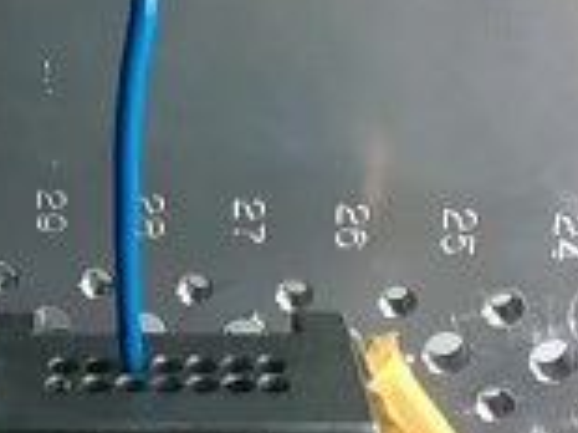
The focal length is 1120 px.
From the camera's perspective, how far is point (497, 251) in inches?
8.72

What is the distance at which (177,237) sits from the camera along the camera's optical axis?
0.223 m

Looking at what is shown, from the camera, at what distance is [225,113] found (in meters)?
0.216

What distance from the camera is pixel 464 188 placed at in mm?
218

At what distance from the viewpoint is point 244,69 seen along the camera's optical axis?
0.700ft

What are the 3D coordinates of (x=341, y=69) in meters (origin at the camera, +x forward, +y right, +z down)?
(0.213, 0.010, -0.028)

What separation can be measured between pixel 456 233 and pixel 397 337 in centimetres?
2.4

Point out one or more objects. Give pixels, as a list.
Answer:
- black block (165, 397)

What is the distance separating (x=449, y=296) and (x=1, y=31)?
0.101m

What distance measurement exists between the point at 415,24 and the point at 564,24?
0.026 meters

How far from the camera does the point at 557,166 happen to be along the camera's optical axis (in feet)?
0.712

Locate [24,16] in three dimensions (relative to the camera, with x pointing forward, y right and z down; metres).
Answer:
(0.212, -0.051, -0.039)

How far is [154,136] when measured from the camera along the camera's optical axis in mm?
217

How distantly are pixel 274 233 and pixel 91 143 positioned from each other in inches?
1.58

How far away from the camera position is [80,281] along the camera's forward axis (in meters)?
0.225
